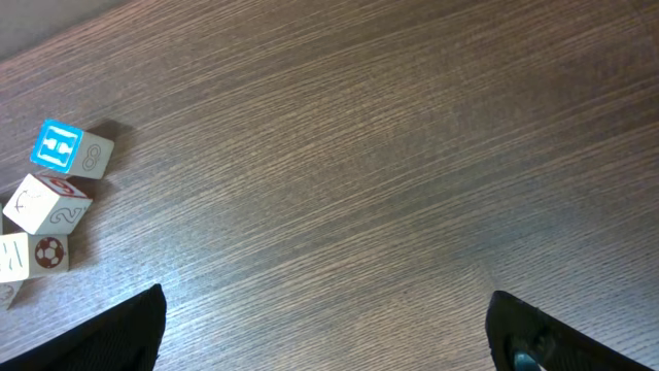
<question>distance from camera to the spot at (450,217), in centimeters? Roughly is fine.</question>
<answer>roughly 22 cm</answer>
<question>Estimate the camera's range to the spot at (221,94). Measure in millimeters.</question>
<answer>roughly 244 mm</answer>
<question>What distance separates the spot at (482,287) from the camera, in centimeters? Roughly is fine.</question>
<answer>roughly 21 cm</answer>
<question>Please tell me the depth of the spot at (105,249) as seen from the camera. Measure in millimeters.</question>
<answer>roughly 237 mm</answer>
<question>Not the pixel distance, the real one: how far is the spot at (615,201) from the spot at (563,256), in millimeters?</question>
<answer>roughly 49 mm</answer>
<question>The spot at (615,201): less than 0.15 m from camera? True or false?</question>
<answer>false</answer>
